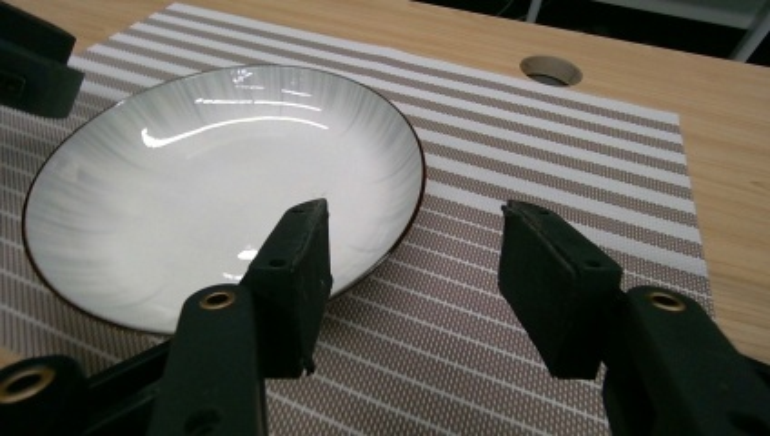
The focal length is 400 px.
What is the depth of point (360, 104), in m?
0.234
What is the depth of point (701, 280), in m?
0.192
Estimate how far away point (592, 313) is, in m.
0.074
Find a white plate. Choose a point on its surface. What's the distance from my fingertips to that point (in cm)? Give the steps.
Where the fingertips would meet: pixel (414, 241), depth ≈ 11.2 cm
White plate: pixel (167, 186), depth ≈ 21.3 cm
Ahead = object depth − fingertip depth = 21.3 − 11.2 = 10.1 cm
Right of the fingertips ≈ -12.6 cm
Down from the fingertips ≈ -2.4 cm
Distance = √(ahead² + right² + down²) = √(10.1² + (-12.6)² + (-2.4)²) = 16.3 cm
